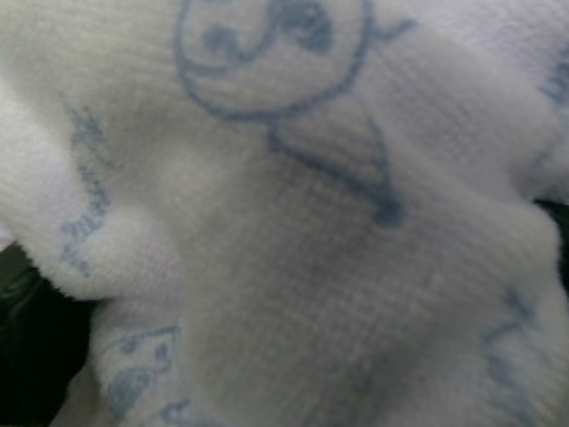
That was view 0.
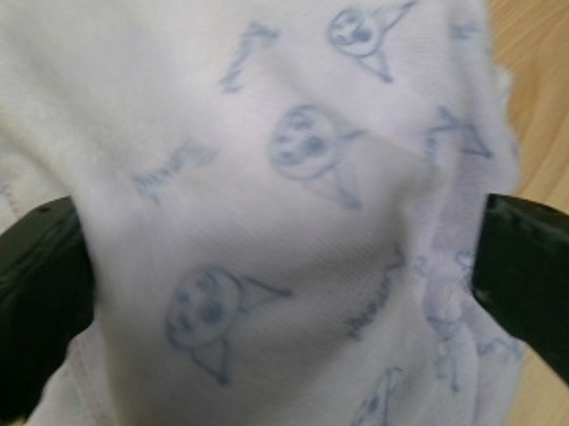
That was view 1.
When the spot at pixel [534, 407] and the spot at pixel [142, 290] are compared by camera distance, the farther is the spot at pixel [534, 407].
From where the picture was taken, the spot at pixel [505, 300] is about 9.0cm away.
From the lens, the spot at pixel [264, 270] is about 9.4cm away.
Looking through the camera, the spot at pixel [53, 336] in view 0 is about 6.8cm away.
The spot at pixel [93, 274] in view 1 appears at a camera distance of 8.5cm.
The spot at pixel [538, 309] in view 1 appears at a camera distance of 8.3cm.
